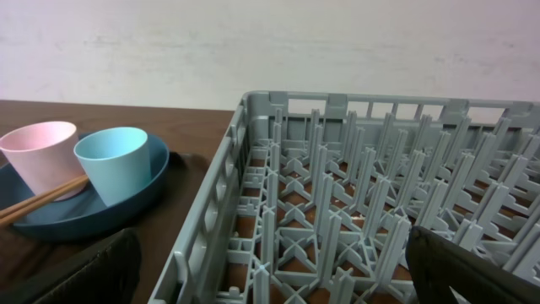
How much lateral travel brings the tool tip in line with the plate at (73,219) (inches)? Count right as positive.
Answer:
-7.5
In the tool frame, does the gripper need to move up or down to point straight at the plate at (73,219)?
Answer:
down
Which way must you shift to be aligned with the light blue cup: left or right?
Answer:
left
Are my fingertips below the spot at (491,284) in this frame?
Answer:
no
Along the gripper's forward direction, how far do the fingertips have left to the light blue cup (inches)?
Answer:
7.1
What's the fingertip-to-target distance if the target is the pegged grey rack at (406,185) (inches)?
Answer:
11.5
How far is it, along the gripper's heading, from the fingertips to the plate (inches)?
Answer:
5.5
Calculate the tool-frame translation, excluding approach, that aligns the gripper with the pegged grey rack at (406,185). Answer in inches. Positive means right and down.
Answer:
[6.6, 4.2]
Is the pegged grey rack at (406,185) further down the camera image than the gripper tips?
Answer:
no
